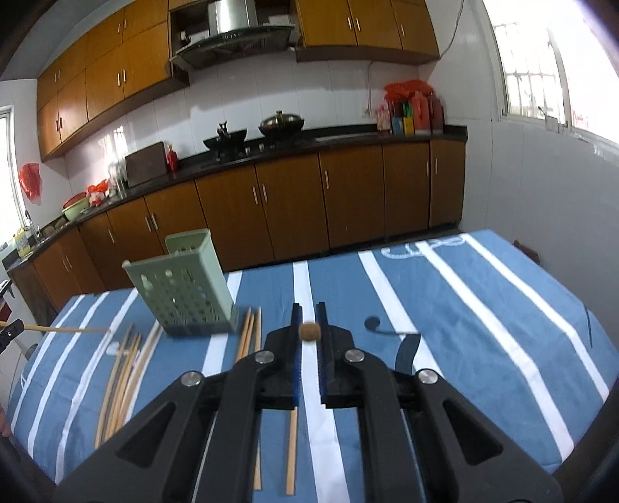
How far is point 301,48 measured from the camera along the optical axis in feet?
4.014

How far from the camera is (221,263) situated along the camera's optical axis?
154.7 centimetres

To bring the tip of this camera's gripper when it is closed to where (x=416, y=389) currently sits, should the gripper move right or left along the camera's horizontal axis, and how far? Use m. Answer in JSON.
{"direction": "right", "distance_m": 0.032}

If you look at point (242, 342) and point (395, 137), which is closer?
point (242, 342)

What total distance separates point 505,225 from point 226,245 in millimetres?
1927

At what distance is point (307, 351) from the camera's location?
28.4 centimetres

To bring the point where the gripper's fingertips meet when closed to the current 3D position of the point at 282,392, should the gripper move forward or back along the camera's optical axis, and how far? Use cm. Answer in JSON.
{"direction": "back", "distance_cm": 6.5}

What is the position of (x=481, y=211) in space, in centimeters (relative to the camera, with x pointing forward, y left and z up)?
(144.7, -131.6, 31.3)

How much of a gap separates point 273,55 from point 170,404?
2115 millimetres

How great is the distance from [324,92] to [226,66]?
32.79 inches

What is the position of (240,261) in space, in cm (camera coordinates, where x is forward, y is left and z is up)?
(157.0, 45.8, -6.3)

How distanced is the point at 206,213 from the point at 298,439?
1403 mm

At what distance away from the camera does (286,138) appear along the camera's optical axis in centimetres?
148.4

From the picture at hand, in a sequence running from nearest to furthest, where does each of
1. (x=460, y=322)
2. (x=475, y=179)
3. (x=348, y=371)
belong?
(x=348, y=371) < (x=460, y=322) < (x=475, y=179)

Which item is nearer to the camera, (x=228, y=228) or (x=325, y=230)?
(x=228, y=228)

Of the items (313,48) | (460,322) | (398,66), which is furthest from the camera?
(398,66)

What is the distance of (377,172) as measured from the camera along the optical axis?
1.425m

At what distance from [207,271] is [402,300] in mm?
281

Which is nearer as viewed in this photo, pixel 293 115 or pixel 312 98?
pixel 293 115

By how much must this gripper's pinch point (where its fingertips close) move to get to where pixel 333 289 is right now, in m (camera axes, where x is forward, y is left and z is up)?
(0.260, -0.041, -0.024)

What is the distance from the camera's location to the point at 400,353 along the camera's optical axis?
25.8 centimetres

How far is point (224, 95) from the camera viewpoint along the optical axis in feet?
4.903

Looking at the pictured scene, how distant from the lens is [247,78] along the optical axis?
146.1cm

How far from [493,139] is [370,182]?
0.971 meters

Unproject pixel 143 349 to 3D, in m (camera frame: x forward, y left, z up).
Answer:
(0.296, 0.270, -0.159)

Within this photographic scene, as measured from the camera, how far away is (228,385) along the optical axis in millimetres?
61

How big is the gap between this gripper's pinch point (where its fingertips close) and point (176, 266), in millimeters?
209
